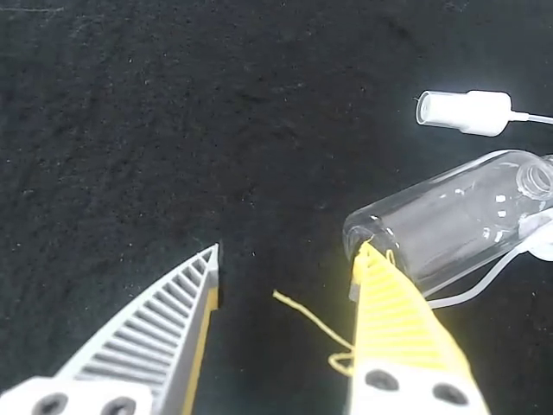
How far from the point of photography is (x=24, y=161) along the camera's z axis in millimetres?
173

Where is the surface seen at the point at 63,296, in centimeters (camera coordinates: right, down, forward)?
(-7.8, 3.6, 15.2)

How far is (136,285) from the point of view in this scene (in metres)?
0.16

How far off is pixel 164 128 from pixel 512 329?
18.4 cm

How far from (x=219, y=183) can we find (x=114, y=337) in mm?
102

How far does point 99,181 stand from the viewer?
0.571 ft

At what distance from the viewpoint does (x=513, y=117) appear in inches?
8.38

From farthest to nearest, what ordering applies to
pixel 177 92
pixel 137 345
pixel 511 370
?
pixel 177 92
pixel 511 370
pixel 137 345

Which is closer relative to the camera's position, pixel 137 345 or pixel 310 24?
pixel 137 345

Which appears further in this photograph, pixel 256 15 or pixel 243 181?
pixel 256 15

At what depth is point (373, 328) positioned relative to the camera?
0.10 m

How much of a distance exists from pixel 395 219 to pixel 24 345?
0.470 feet

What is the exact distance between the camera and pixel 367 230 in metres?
0.15

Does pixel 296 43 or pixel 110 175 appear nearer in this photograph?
pixel 110 175

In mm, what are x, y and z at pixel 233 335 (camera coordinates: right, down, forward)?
(-13, 52, 155)

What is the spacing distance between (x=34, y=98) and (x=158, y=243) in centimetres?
9.5

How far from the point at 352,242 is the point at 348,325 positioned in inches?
1.41

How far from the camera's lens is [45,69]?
0.20 m

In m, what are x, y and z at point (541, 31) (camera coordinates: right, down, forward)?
(0.191, -0.119, 0.271)

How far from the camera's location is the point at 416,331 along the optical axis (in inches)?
3.60

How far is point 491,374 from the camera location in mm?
164

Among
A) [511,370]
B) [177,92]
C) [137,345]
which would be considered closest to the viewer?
[137,345]

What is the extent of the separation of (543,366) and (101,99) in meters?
0.23
